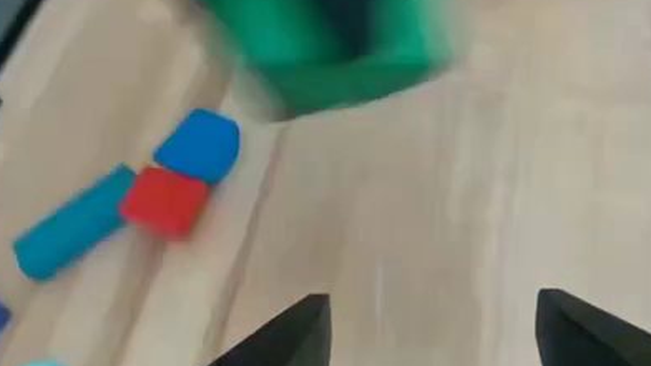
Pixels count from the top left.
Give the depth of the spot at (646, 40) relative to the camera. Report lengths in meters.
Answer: It's 0.27 meters away.
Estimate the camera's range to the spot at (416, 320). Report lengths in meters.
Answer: Around 0.23 meters.
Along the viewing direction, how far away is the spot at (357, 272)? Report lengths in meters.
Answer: The spot at (357, 272) sits about 0.25 meters away.
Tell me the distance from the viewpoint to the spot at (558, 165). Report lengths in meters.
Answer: Close to 0.25 meters.
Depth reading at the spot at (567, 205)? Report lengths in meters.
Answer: Maybe 0.24 meters.
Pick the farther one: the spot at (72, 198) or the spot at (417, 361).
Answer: The farther one is the spot at (72, 198).
